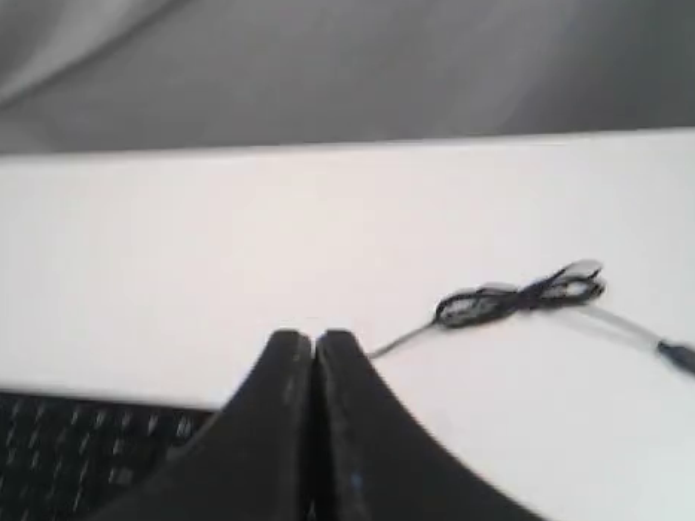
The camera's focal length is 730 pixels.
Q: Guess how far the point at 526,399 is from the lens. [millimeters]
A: 472
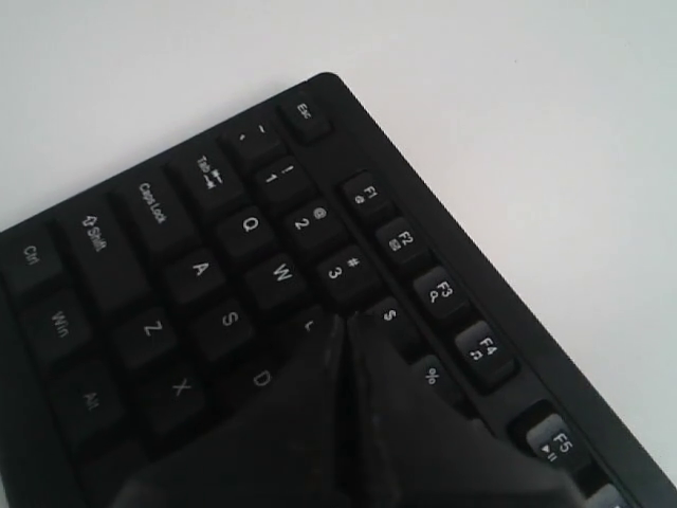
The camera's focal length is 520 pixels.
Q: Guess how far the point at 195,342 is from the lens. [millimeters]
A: 144
